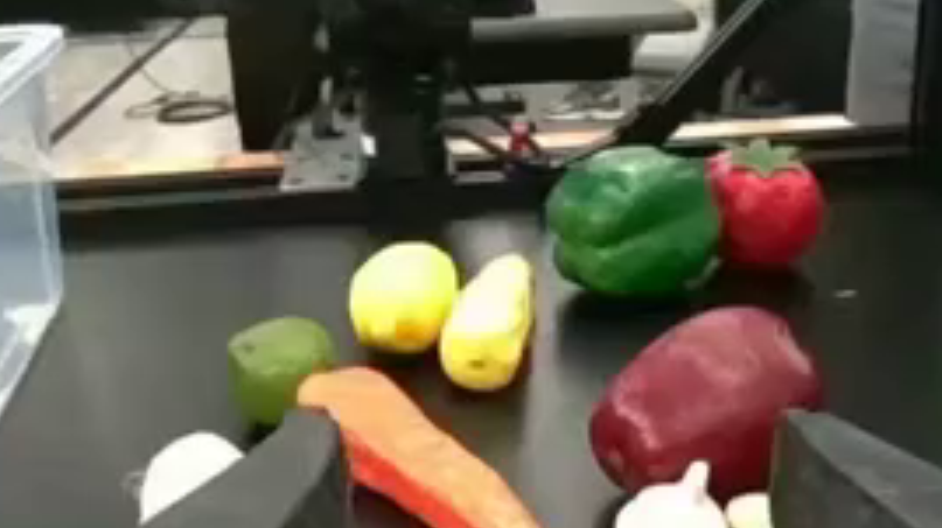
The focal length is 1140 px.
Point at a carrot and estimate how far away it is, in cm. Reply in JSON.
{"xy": [418, 463], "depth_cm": 40.6}
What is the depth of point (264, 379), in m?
0.468
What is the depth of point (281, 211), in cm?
74.7
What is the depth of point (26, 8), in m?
1.052
